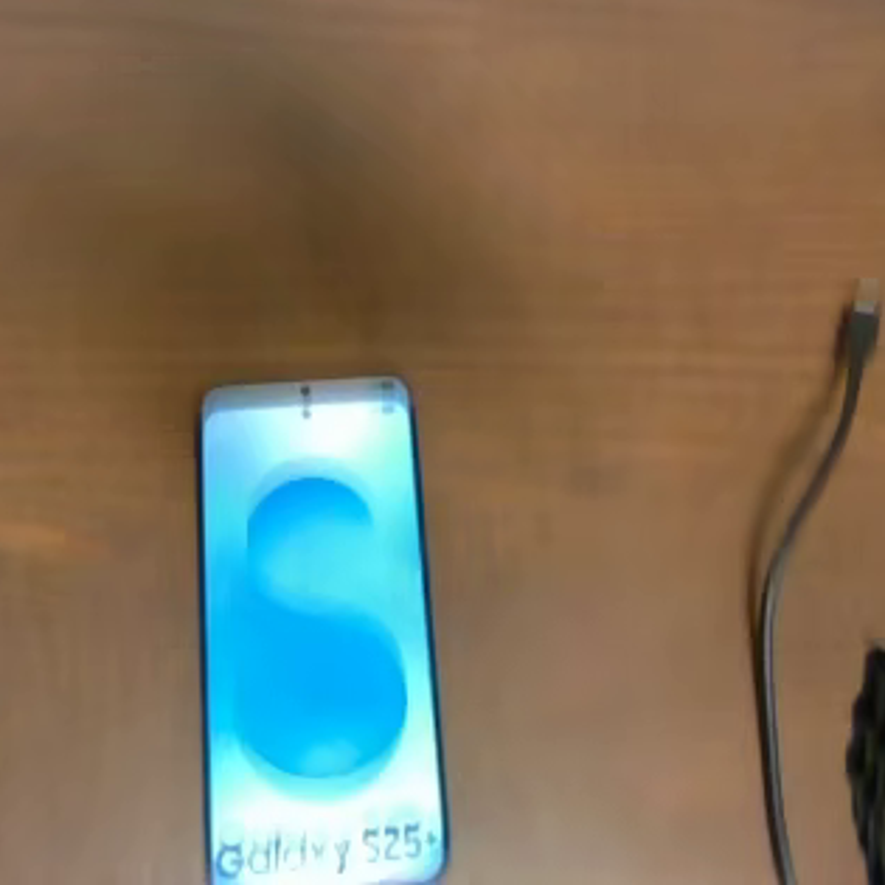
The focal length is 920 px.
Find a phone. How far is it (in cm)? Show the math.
Position in the image: (327, 810)
Edges: (207, 637), (432, 629)
Size in pixels = √((432 − 207)² + (637 − 629)²) = 225 px
Actual size ≈ 7.3 cm
Distance from the camera = focal length × actual size ÷ size in pixels = 920 × 7.3 ÷ 225 = 29.8 cm
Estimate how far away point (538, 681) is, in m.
0.310
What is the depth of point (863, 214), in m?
0.374
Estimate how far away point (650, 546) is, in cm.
32.7
